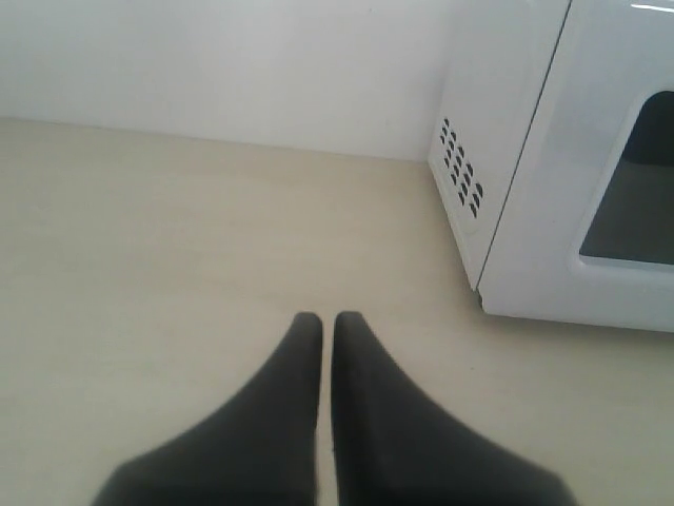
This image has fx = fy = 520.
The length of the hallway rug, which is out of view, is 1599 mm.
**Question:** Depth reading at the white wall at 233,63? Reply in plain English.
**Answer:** About 589 millimetres from the camera.

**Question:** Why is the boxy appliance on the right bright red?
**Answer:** It isn't red; it's white.

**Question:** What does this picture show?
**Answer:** A mostly bare beige surface with a white appliance that has a dark window on the right, a white wall behind, and two dark gripper fingers at the bottom.

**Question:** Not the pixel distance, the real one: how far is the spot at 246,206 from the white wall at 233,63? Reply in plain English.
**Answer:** Straight line: 172 millimetres.

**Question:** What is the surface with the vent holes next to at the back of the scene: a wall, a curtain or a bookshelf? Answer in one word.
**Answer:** Wall

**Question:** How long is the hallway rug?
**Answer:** The hallway rug is 1599 mm long.

